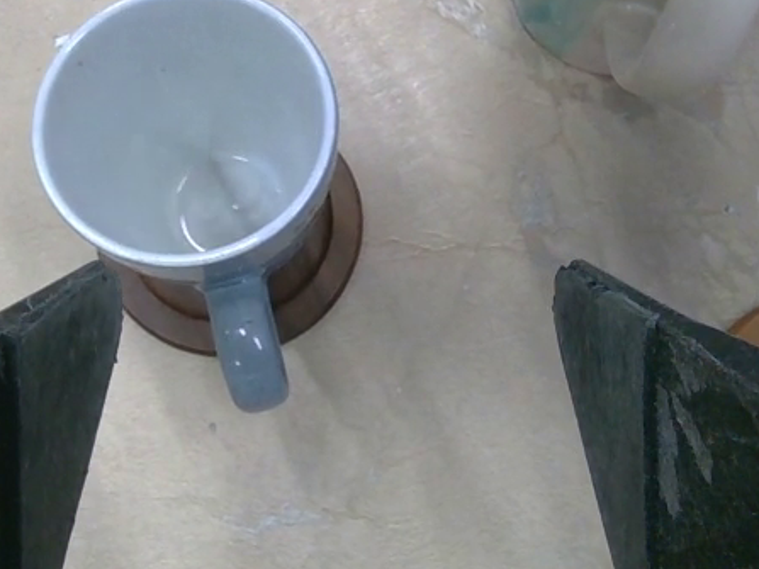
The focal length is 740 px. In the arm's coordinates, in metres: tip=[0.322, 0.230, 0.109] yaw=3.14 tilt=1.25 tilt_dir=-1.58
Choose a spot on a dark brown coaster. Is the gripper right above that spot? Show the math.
Dark brown coaster: pixel (163, 303)
Spot straight below the gripper: (340, 350)
Gap right in the image ≈ -0.058 m
Gap up in the image ≈ 0.014 m
Image right, in the arm's axes = (cos(yaw), sin(yaw)) = (cos(3.14), sin(3.14)) = (-1.000, 0.002)
Image up, in the arm's axes = (-sin(yaw), cos(yaw)) = (-0.002, -1.000)
Move = gap right × image right + gap up × image up = -0.058 × (-1.000, 0.002) + 0.014 × (-0.002, -1.000) = (0.058, -0.014) m
Target = tip + move = (0.322, 0.230) + (0.058, -0.014) = (0.380, 0.216) m
Length of the move = √(0.058² + (-0.014)²) = 0.060 m
Lined up (within 0.02 m)? 0.060 ≥ 0.02, so no
